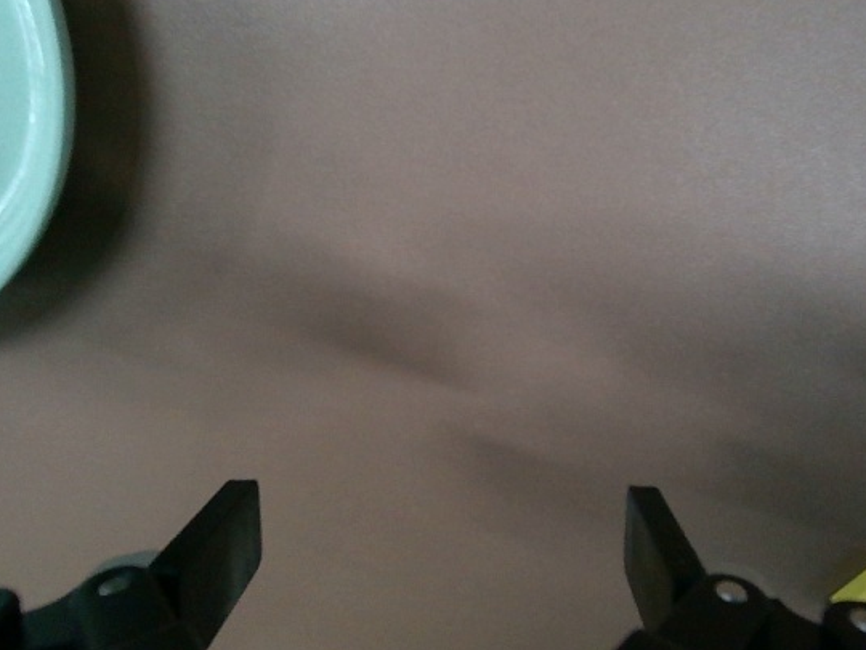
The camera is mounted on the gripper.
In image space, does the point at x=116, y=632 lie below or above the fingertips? In the picture, the point at x=116, y=632 is below the fingertips.
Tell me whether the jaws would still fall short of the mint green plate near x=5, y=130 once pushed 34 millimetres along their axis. Yes
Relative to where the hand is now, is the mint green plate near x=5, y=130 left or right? Pretty sure it's left.
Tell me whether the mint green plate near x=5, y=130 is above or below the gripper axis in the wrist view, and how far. Looks like 108 millimetres up.
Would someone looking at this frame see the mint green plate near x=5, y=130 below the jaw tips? No.
